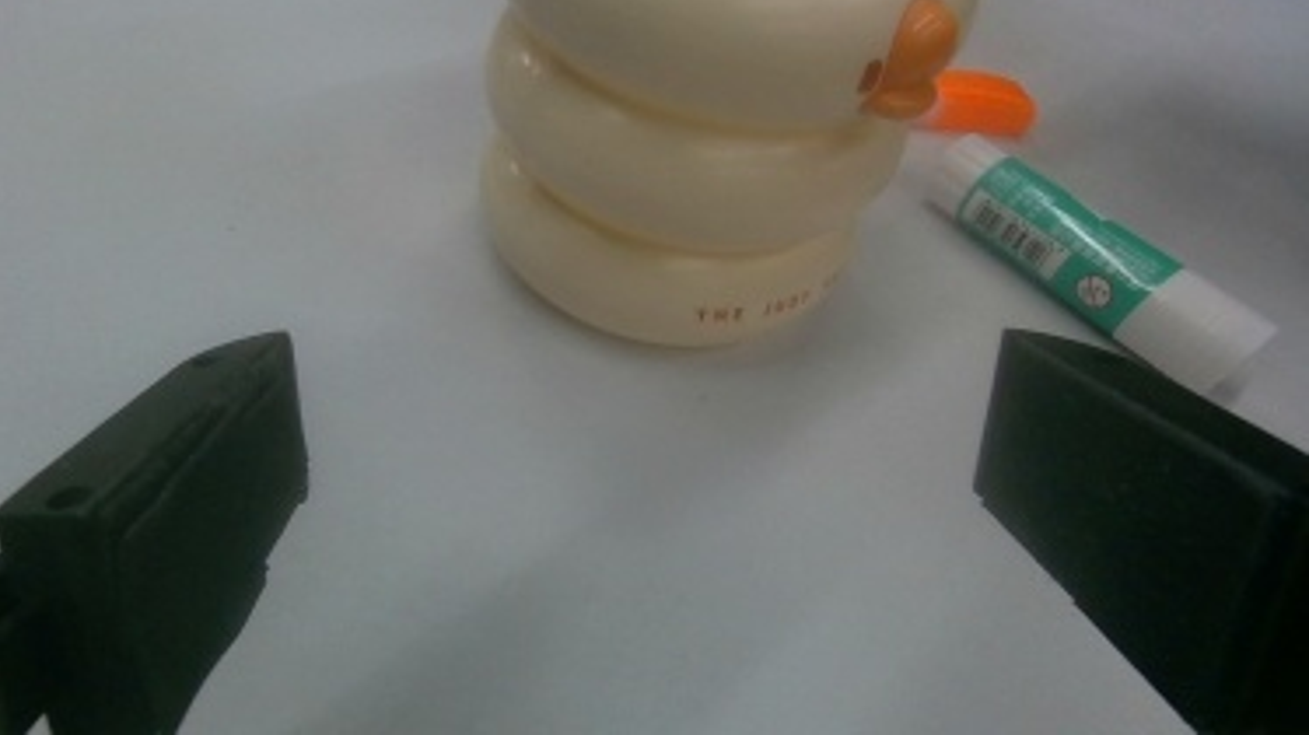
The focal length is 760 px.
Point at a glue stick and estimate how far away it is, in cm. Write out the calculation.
Location: (1090, 260)
Opposite edges: (1068, 304), (1120, 226)
Span in the image = sqrt((1120 - 1068)^2 + (304 - 226)^2) = 94 px
True span: about 2.6 cm
Depth = focal length * true span / span in the image = 760 * 2.6 / 94 = 21.0 cm
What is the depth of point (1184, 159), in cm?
29.9
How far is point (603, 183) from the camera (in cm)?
15.8
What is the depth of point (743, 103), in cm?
13.7
